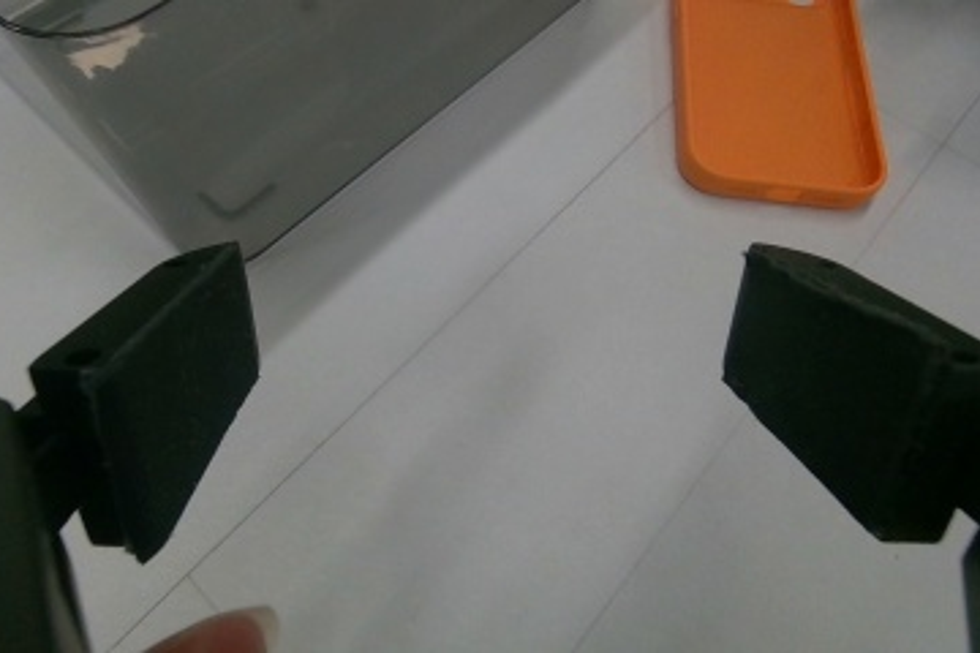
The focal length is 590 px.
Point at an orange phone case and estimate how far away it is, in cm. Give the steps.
Pixel: (777, 129)
Edges: (676, 103), (872, 103)
Size in pixels = 872 - 676 = 196 px
Real size ≈ 8.0 cm
Depth = focal length × real size / size in pixels = 590 × 8.0 / 196 = 24.1 cm
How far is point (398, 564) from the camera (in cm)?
16.6
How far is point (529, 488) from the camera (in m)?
0.176
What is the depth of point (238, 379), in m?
0.094
